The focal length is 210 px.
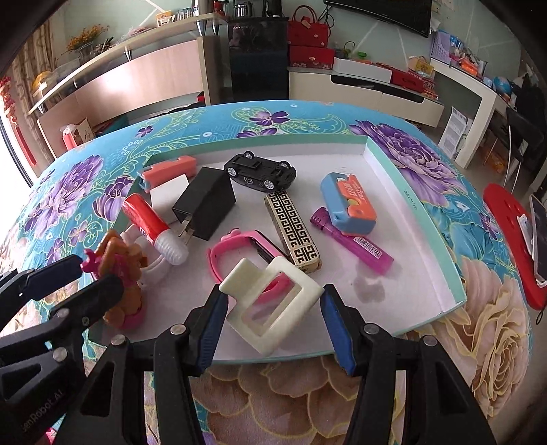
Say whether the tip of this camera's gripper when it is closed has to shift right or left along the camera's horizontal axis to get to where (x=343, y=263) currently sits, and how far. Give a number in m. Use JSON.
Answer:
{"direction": "right", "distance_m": 0.056}

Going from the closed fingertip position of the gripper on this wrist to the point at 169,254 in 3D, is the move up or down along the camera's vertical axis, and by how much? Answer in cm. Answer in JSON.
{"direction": "up", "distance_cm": 2.3}

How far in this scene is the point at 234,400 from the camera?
0.105 meters

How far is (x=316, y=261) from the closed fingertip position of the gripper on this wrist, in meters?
0.040

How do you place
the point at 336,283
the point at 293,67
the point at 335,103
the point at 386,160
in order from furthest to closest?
the point at 293,67, the point at 335,103, the point at 386,160, the point at 336,283

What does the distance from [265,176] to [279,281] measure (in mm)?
104

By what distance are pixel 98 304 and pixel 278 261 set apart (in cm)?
10.7

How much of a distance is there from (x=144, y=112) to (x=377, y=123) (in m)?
1.759

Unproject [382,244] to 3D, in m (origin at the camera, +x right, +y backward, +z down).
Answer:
(0.100, -0.173, 0.008)

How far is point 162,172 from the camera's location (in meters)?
0.195

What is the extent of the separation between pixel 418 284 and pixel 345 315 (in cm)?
11.4

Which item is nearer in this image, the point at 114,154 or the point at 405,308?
the point at 405,308

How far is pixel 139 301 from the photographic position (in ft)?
0.420

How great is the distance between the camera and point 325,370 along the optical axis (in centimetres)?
11.7

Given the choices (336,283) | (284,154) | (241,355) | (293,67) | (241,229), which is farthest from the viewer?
(293,67)

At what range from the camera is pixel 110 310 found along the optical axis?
10.1 centimetres

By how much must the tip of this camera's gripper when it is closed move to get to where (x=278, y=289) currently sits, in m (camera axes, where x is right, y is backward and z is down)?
(0.003, -0.010, 0.000)

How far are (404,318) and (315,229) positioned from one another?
10.9 cm

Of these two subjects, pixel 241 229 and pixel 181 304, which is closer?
pixel 181 304

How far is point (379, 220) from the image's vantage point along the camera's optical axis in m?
0.189

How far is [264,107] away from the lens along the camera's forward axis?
34.2cm

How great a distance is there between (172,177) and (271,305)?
0.553 ft

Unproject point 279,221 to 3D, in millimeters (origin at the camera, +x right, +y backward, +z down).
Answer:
(6, -170, -11)

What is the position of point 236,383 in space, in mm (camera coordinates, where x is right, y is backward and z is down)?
(-24, -113, 98)

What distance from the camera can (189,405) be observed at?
42mm

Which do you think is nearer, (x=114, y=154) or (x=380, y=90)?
(x=114, y=154)

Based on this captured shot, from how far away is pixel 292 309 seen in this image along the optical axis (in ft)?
0.346
